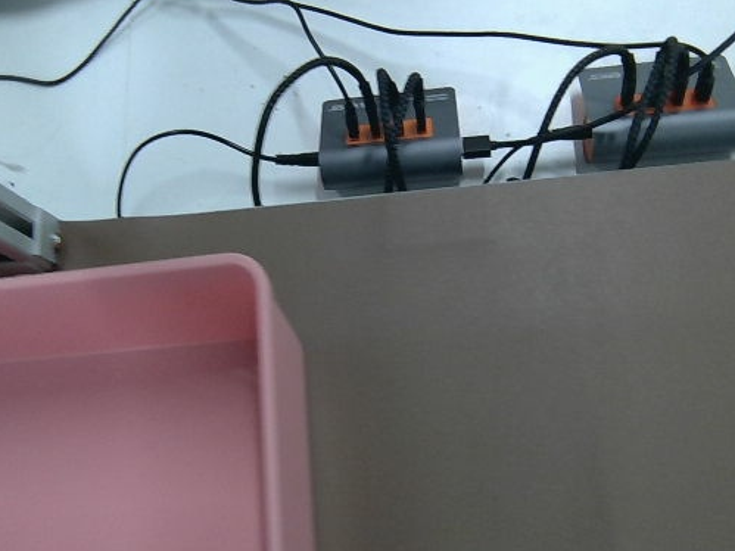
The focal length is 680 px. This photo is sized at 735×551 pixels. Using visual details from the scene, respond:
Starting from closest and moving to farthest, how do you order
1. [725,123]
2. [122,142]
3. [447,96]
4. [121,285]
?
[121,285] → [725,123] → [447,96] → [122,142]

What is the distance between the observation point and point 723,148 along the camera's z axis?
43.1 cm

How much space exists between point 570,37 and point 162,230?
0.32 meters

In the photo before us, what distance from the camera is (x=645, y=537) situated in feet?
0.98

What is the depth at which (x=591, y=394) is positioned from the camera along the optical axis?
1.049 feet

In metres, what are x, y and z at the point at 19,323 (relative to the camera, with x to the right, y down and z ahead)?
(-0.157, 0.022, 0.303)

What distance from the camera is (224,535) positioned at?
0.32 metres

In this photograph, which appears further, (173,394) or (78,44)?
(78,44)

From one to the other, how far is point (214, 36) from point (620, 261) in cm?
36.6

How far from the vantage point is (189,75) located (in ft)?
1.74

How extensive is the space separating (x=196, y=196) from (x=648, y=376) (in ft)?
1.08

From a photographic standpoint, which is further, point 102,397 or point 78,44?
point 78,44

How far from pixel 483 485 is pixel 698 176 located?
0.19 metres

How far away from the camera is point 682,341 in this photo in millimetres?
322

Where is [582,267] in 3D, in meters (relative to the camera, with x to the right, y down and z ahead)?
(0.105, -0.004, 0.337)

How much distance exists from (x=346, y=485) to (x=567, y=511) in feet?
0.33

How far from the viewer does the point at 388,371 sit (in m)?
0.33

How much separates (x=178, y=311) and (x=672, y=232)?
0.24 meters

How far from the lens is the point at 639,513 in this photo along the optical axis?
0.993 feet

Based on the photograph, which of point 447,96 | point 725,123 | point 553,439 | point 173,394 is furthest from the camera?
point 447,96

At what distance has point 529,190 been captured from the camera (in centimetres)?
35.2

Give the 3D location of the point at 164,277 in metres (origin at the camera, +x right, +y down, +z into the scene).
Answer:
(-0.078, 0.001, 0.261)

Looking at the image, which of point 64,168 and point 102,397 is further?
point 64,168
